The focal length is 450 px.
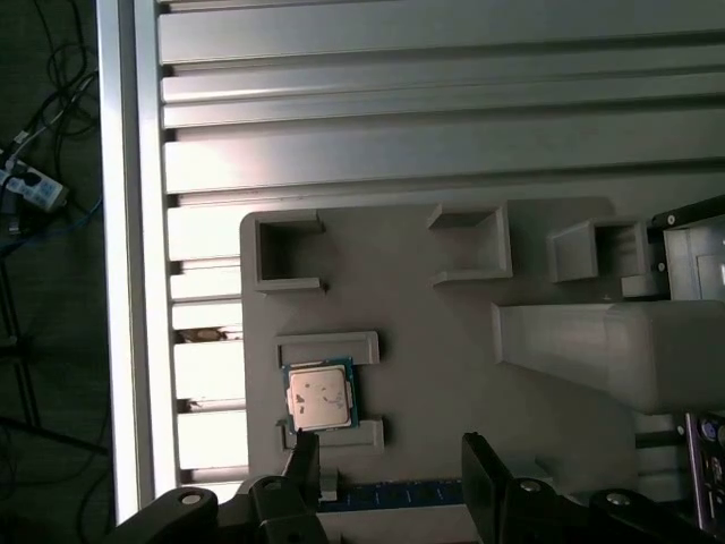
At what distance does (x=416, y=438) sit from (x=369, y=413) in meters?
0.029

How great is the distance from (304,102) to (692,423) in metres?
0.287

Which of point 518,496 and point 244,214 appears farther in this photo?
point 244,214

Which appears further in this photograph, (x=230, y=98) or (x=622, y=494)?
(x=230, y=98)

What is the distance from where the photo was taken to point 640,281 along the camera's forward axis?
0.263m

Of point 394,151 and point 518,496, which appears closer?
point 518,496

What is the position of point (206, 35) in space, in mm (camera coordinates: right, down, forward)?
(-94, -147, 269)

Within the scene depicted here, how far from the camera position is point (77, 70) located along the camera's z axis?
1.109 meters

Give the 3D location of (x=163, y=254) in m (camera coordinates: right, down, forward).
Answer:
(-0.116, -0.014, 0.260)

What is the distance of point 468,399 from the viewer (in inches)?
9.90

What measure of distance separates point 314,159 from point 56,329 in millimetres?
1099

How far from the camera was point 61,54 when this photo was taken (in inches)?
43.70

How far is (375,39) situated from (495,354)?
0.657 feet

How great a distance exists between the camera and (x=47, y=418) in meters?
1.067

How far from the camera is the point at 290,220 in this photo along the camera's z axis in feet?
0.728

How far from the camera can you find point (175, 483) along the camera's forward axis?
0.834ft

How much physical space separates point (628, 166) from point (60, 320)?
1218 mm

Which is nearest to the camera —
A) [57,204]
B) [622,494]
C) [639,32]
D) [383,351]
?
[622,494]

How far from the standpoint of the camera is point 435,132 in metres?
0.267

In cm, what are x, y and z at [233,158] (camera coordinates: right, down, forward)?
(-7.6, -7.1, 26.4)

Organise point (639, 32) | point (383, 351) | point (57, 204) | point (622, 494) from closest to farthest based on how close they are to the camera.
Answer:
point (622, 494), point (383, 351), point (639, 32), point (57, 204)

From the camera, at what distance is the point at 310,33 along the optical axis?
0.270 meters

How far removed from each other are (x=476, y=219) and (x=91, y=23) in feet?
4.259
